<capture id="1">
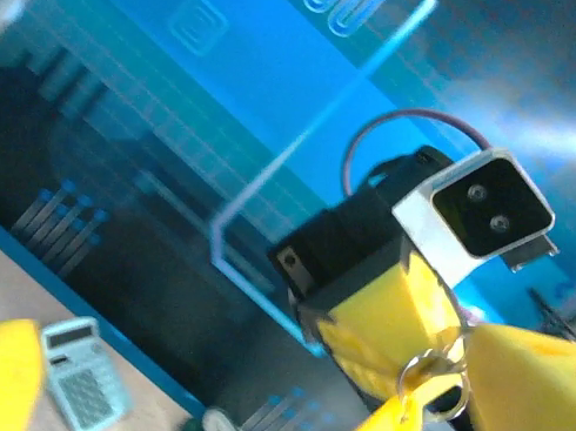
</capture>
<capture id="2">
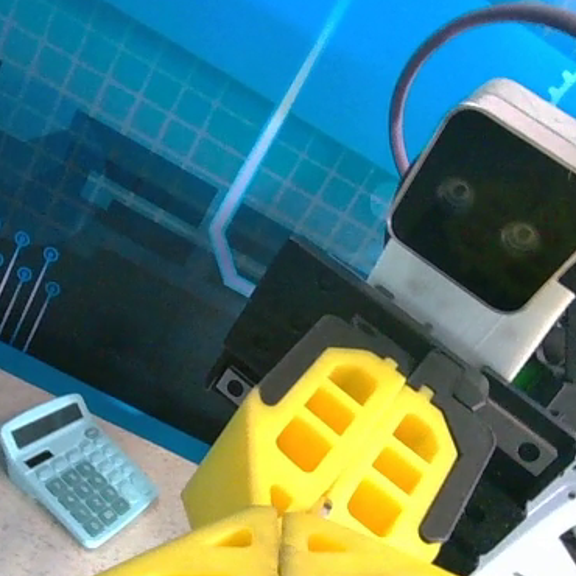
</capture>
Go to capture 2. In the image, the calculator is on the left.
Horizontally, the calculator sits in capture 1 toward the left.
